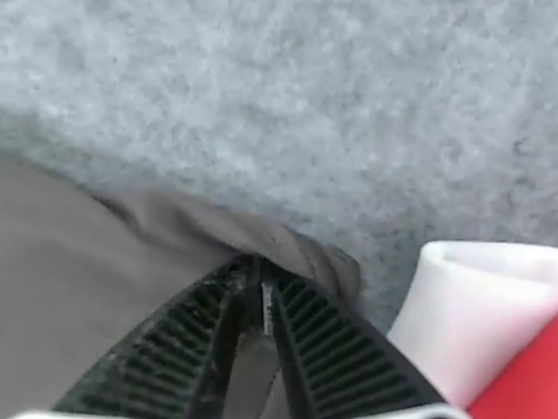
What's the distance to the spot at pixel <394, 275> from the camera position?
Close to 4.8 inches.
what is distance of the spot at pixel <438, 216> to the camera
I'd estimate 4.5 inches.
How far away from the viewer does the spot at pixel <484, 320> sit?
Roughly 4.4 inches from the viewpoint.
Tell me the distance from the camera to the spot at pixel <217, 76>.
Approximately 4.1 inches.
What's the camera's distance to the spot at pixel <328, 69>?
I'd estimate 4.0 inches.
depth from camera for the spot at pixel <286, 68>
Looks like 4.1 inches.
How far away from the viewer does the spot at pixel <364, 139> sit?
It's about 4.3 inches away.
